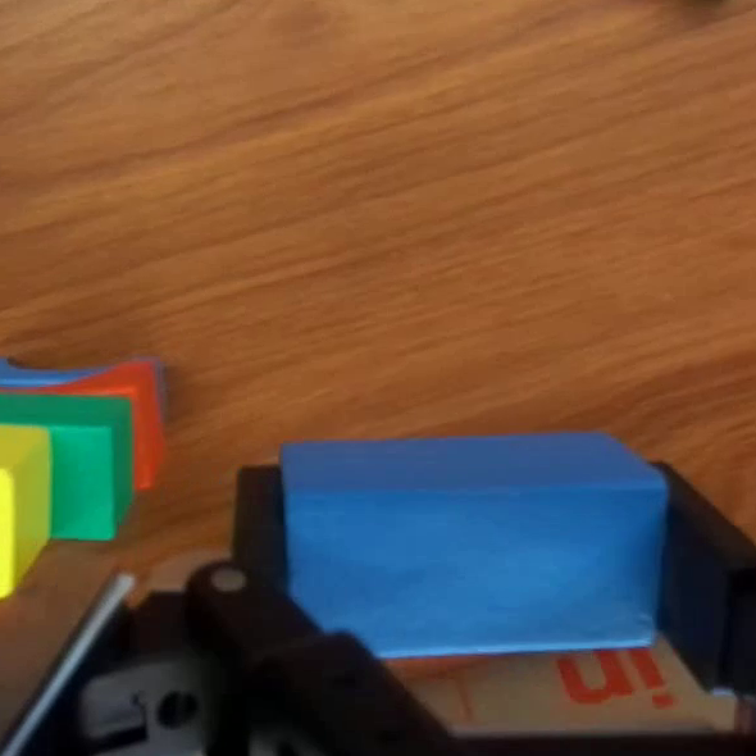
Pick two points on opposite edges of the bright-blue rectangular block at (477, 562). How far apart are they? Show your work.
Real size ≈ 3.6 cm
Edge pixels: (473, 438), (480, 654)
Size in the image = sqrt((480 - 473)^2 + (654 - 438)^2) = 216 px
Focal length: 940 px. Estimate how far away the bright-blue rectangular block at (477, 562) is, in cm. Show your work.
Depth = focal length * real size / size in the image = 940 * 3.6 / 216 = 15.7 cm
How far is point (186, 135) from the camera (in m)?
0.294
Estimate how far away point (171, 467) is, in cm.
32.8
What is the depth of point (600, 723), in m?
0.311
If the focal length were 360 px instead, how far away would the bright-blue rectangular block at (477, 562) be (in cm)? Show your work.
Depth = focal length * real size / size in the image = 360 * 3.6 / 216 = 6.0 cm
